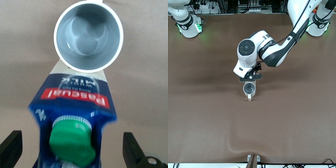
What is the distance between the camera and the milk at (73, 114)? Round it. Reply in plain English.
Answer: 13 cm, roughly.
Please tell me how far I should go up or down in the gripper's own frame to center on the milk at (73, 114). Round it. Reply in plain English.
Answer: It's 4 cm up.
